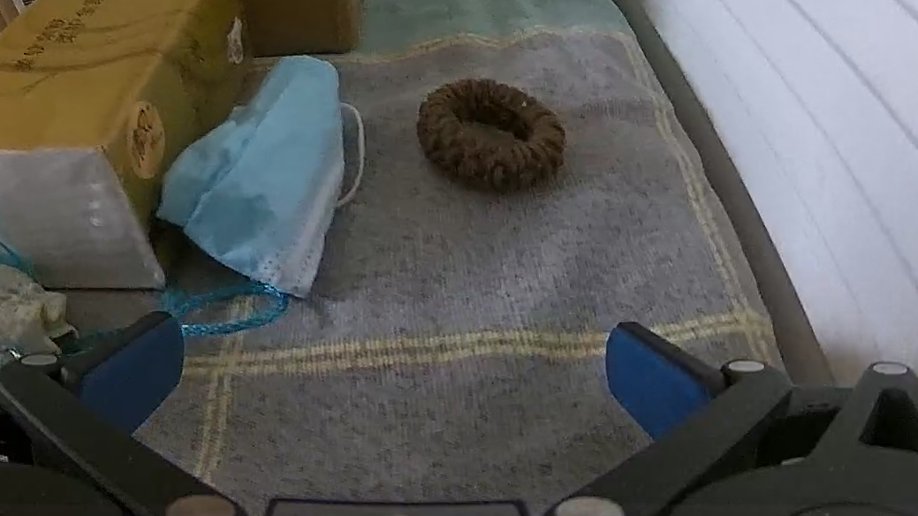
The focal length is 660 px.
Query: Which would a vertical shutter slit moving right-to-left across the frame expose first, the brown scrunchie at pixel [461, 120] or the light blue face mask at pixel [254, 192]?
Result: the brown scrunchie
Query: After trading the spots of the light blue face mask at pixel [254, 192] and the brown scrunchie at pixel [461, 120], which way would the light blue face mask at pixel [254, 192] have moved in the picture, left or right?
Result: right
